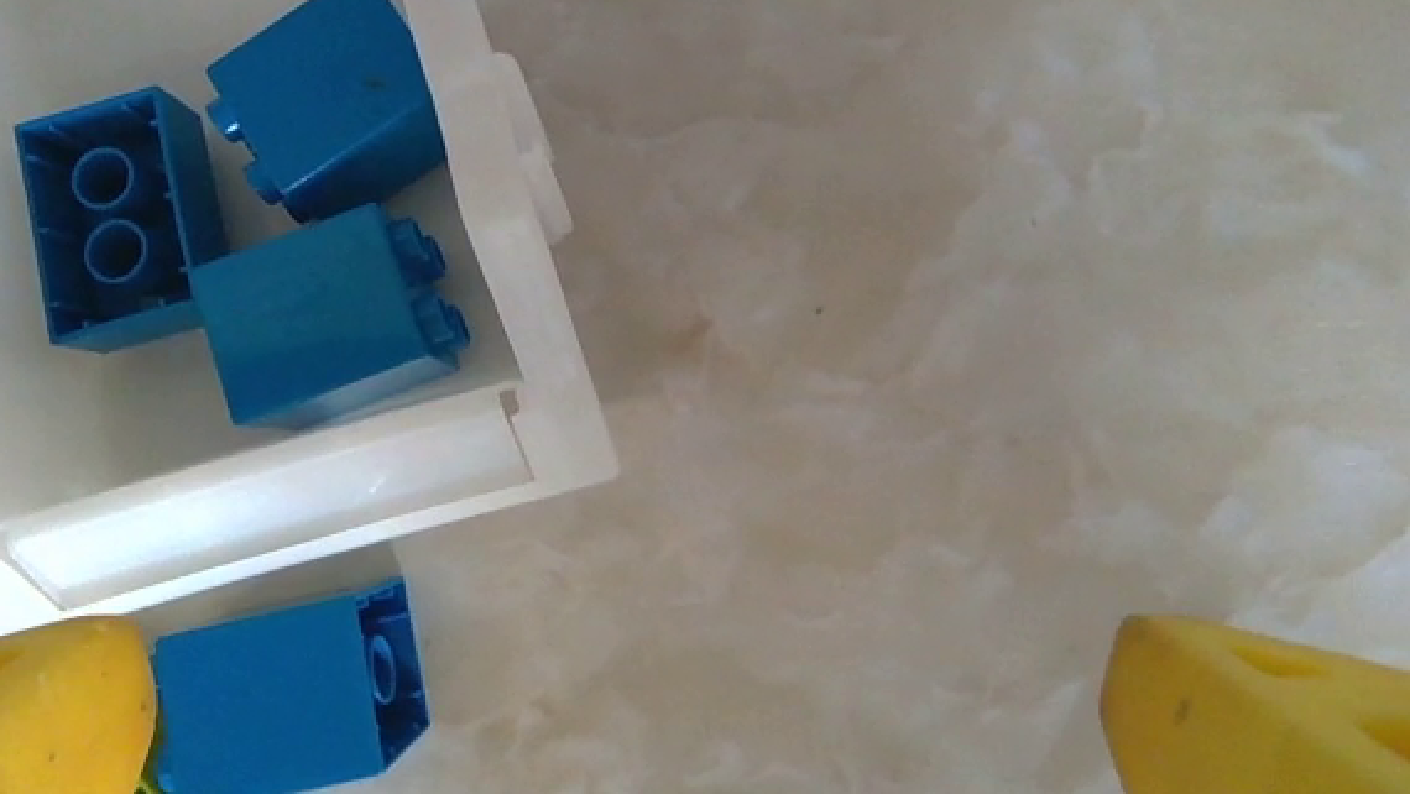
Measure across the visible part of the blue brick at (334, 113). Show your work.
Real span ≈ 4.1 cm
Edge pixels: (277, 23), (386, 196)
Apparent span = sqrt((386 - 277)^2 + (196 - 23)^2) = 204 px
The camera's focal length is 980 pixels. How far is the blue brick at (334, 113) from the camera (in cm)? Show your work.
Distance = focal length * real span / apparent span = 980 * 4.1 / 204 = 19.7 cm
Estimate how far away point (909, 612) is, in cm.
19.9
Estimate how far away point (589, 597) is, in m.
0.204
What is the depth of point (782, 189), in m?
0.216
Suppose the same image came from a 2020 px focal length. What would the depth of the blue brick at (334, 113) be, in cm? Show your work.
Distance = focal length * real span / apparent span = 2020 * 4.1 / 204 = 40.6 cm
